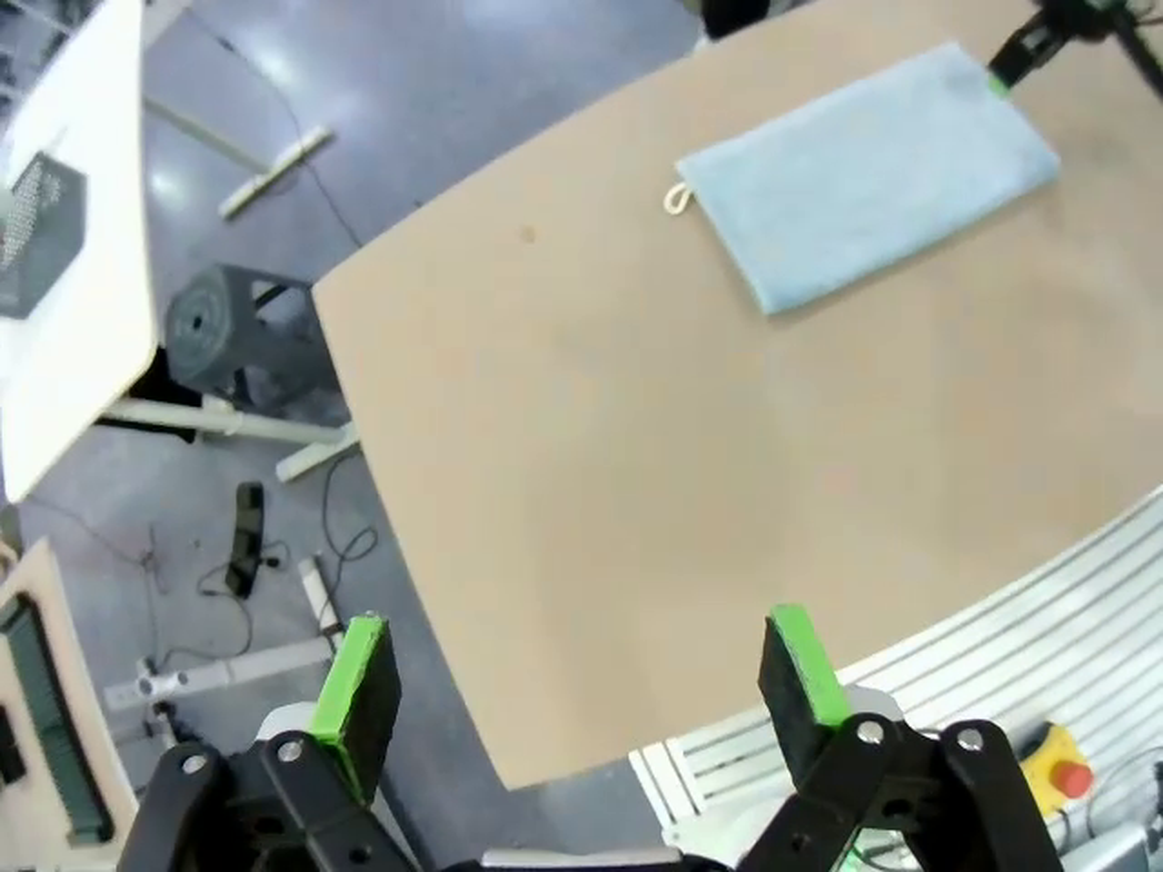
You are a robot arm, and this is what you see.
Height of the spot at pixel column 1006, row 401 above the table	0 mm
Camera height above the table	572 mm
